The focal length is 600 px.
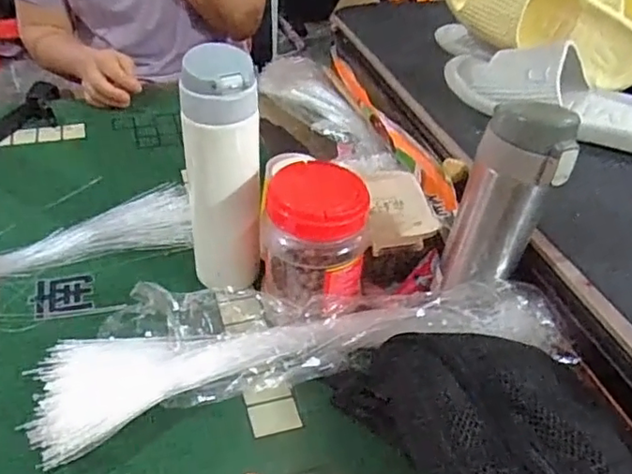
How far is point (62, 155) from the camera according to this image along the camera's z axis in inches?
30.72

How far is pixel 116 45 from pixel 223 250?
0.678m

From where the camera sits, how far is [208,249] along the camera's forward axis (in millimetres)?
566

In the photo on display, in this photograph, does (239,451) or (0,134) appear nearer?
(239,451)

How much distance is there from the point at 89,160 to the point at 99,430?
43.9 centimetres

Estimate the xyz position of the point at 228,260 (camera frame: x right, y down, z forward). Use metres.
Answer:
(-0.082, 0.022, 0.563)

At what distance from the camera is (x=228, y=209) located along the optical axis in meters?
0.537

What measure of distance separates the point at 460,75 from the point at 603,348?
0.383 m

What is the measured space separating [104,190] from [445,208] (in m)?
0.424

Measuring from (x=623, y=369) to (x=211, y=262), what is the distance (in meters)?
0.357

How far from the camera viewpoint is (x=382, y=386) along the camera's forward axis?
1.573 ft

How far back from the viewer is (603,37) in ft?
2.312

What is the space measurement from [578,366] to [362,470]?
189 millimetres

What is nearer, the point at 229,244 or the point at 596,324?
the point at 596,324

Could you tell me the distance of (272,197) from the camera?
1.612 feet

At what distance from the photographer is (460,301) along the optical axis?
510 millimetres

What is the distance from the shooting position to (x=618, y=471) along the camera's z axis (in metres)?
0.376

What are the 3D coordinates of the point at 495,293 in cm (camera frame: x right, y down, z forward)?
(15.2, 4.8, 51.1)

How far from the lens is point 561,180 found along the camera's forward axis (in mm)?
448

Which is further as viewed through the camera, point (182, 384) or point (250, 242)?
point (250, 242)

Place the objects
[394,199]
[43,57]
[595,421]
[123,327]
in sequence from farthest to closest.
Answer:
[43,57]
[394,199]
[123,327]
[595,421]

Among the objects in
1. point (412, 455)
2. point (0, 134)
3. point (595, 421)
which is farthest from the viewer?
point (0, 134)

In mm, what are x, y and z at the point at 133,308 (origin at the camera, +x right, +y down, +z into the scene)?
(-166, 65, 549)
